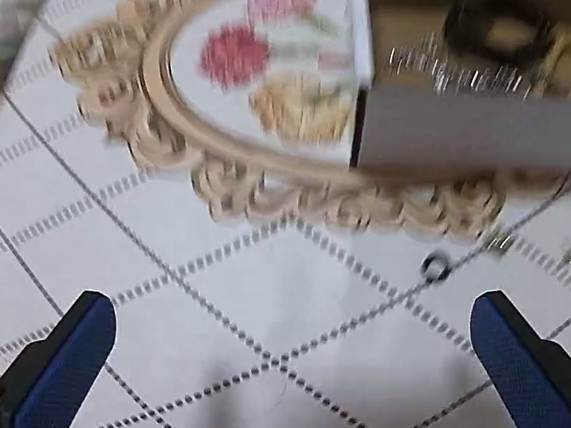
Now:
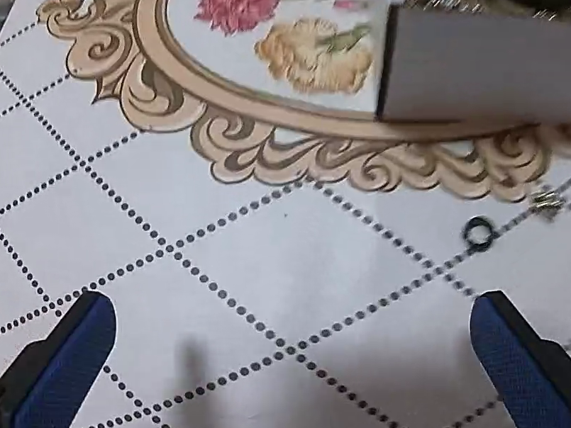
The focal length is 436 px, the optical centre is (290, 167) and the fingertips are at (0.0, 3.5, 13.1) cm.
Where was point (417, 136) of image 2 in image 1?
[386, 182]
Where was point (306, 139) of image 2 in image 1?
[291, 185]
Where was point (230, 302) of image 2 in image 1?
[224, 321]
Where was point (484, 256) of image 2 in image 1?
[441, 287]
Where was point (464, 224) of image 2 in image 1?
[424, 259]
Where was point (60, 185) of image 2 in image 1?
[74, 215]
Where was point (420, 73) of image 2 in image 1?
[388, 133]
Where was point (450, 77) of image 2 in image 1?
[414, 136]
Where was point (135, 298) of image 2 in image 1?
[141, 315]
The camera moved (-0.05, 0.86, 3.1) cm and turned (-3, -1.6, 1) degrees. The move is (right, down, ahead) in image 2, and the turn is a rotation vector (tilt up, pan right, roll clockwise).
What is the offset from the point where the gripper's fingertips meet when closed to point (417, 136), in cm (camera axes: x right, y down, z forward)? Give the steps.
In image 1: (386, 182)
Lens distortion: too large to triangulate
Estimated depth ≈ 17.6 cm
Right of the camera ≈ 5.3 cm
Down from the camera ≈ -1.3 cm
From the fingertips = (right, down, depth) − fingertips = (5.3, -1.3, 17.6) − (0.0, 3.5, 13.1) = (5.3, -4.8, 4.5) cm
Between the fingers? no
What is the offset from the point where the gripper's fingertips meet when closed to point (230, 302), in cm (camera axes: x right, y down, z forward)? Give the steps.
In image 1: (224, 321)
Lens distortion: too large to triangulate
Estimated depth ≈ 15.8 cm
Right of the camera ≈ -2.3 cm
Down from the camera ≈ 5.1 cm
From the fingertips = (right, down, depth) − fingertips = (-2.3, 5.1, 15.8) − (0.0, 3.5, 13.1) = (-2.3, 1.6, 2.7) cm
Between the fingers? no
